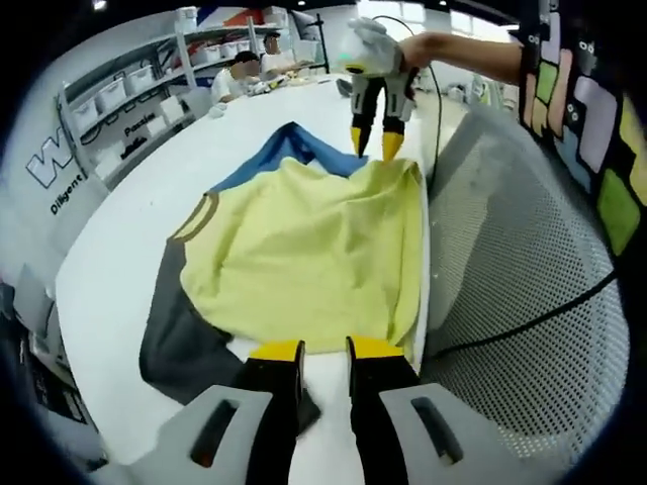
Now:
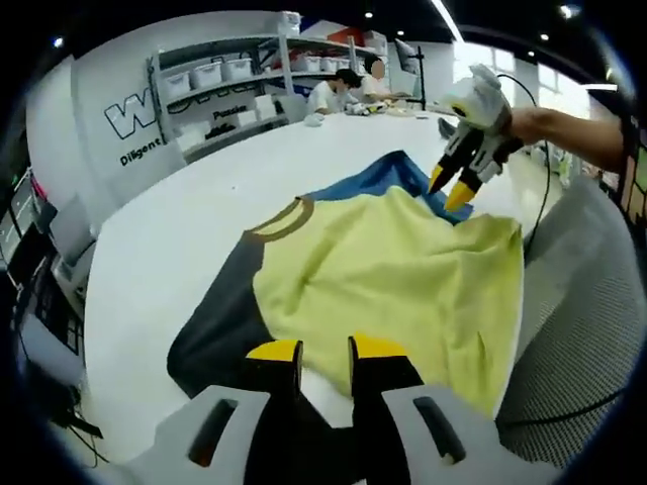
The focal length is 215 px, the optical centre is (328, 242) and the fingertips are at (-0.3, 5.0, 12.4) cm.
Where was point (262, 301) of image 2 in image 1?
[190, 292]
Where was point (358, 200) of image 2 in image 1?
[255, 180]
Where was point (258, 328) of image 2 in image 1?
[191, 316]
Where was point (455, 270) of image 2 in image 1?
[341, 219]
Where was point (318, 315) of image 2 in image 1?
[236, 291]
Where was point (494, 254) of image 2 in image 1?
[385, 195]
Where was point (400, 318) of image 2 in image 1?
[302, 275]
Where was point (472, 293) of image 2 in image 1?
[365, 236]
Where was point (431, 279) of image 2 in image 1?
[322, 233]
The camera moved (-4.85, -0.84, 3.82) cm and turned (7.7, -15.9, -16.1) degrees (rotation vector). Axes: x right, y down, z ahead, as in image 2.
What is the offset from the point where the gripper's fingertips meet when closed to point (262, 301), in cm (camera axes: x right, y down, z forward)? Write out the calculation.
Match in image 1: (190, 292)
Lens distortion: too large to triangulate
Estimated depth: about 21.4 cm
Right of the camera: about -6.9 cm
Down from the camera: about 6.3 cm
From the fingertips = (right, down, depth) - fingertips = (-6.9, 6.3, 21.4) - (-0.3, 5.0, 12.4) = (-6.6, 1.3, 9.0) cm
Between the fingers? no
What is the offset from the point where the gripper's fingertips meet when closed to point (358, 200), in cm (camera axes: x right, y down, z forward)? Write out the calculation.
Match in image 1: (255, 180)
Lens distortion: too large to triangulate
Estimated depth: about 35.6 cm
Right of the camera: about 5.1 cm
Down from the camera: about -7.1 cm
From the fingertips = (right, down, depth) - fingertips = (5.1, -7.1, 35.6) - (-0.3, 5.0, 12.4) = (5.4, -12.1, 23.2) cm
Between the fingers? no
